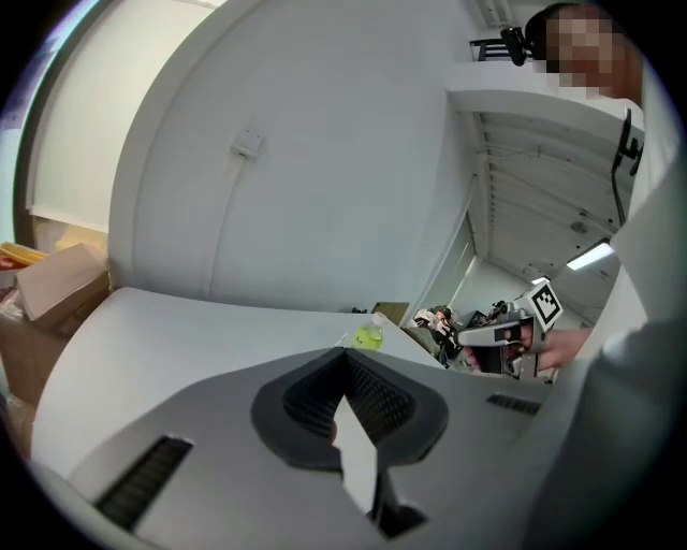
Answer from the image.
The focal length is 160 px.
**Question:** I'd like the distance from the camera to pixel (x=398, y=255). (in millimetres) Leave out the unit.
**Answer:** 1081

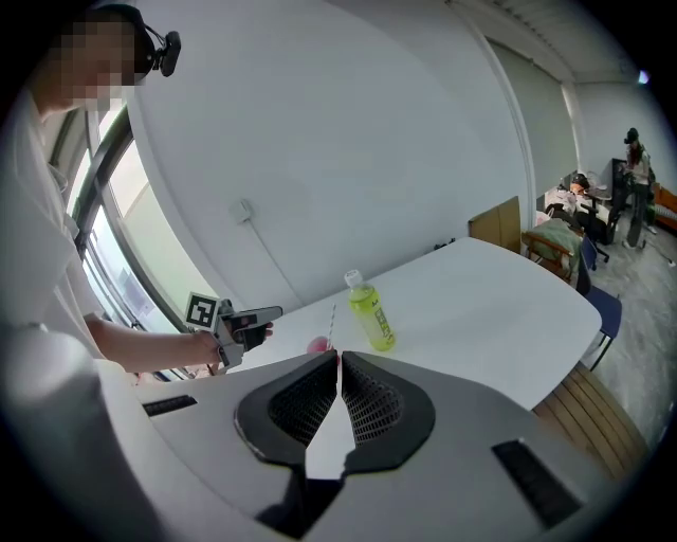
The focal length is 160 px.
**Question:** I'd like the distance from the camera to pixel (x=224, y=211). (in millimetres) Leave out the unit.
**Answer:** 572

